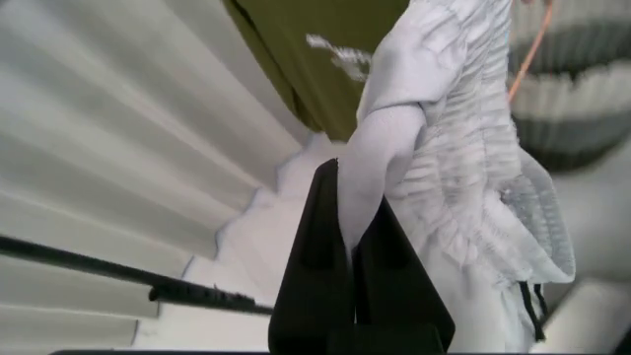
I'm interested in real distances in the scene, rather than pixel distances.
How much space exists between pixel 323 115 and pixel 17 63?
75.6 cm

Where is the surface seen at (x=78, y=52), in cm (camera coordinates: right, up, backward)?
(-61.5, 32.8, -81.5)

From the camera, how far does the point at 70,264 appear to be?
42.5cm

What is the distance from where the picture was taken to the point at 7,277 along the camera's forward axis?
101.3 cm

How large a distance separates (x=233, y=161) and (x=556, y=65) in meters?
1.176

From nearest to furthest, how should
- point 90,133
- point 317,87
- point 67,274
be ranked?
point 317,87
point 90,133
point 67,274

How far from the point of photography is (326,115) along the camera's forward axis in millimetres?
714

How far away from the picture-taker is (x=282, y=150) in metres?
1.480

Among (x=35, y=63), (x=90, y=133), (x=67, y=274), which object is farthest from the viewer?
(x=67, y=274)

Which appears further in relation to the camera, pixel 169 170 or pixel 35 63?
pixel 169 170

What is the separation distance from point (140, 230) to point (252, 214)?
49.0 cm

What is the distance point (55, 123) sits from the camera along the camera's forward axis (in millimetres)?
882

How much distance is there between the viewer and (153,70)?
95.8 cm

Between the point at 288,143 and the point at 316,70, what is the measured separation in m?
0.873

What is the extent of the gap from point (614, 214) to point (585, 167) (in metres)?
0.152

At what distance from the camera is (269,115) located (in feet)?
4.231

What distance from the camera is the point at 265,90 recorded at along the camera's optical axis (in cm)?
122.2

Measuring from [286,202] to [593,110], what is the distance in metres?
1.098

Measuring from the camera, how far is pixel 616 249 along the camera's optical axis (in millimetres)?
869

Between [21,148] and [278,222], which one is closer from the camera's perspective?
[21,148]

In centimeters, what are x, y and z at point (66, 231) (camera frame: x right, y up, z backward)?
(-82.0, -17.4, -103.6)

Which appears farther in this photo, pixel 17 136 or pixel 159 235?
pixel 159 235

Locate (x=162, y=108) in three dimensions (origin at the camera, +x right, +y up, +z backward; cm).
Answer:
(-48.7, 22.3, -101.1)
